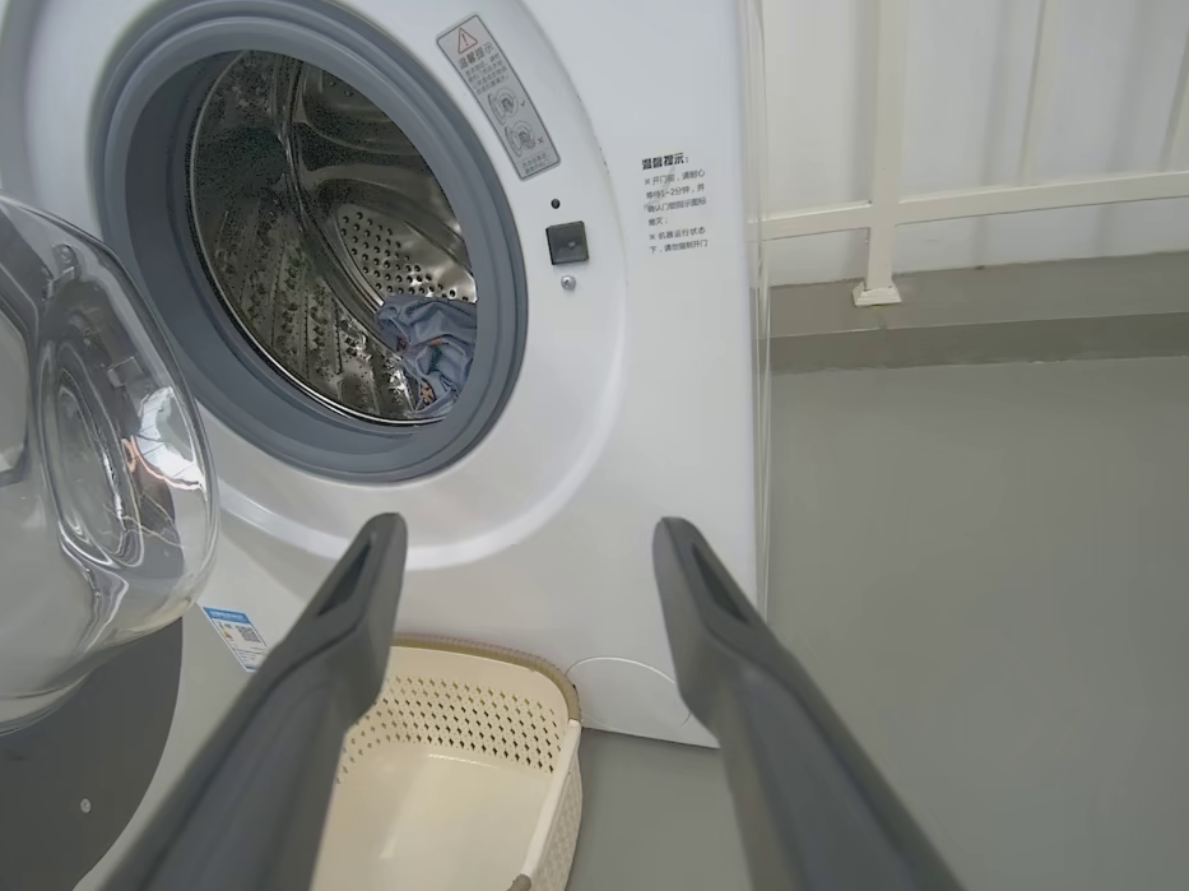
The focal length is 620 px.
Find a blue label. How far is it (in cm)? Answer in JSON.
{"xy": [237, 635], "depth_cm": 66.2}
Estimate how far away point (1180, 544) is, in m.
0.579
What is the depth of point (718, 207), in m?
0.291
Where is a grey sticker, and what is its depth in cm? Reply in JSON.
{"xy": [500, 97], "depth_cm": 31.2}
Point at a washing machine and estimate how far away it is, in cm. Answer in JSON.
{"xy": [664, 395], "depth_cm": 35.0}
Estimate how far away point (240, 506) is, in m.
0.543
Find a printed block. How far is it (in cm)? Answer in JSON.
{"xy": [674, 204], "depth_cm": 29.6}
